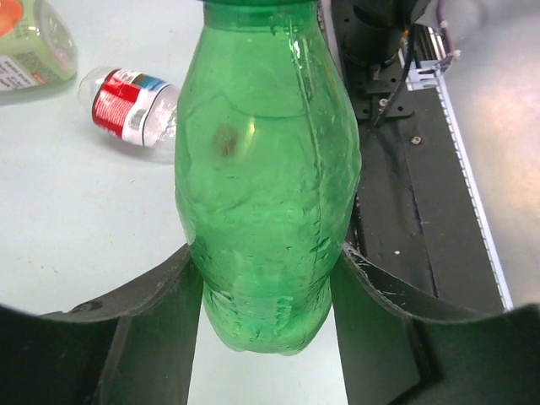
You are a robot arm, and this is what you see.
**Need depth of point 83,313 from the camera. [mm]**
approximately 67 mm

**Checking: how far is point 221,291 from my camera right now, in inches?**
approximately 4.6 in

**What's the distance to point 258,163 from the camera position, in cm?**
approximately 8.4 cm

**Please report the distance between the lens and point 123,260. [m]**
approximately 0.336 m

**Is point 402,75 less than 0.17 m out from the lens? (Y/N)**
N

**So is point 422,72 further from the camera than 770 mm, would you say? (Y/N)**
N

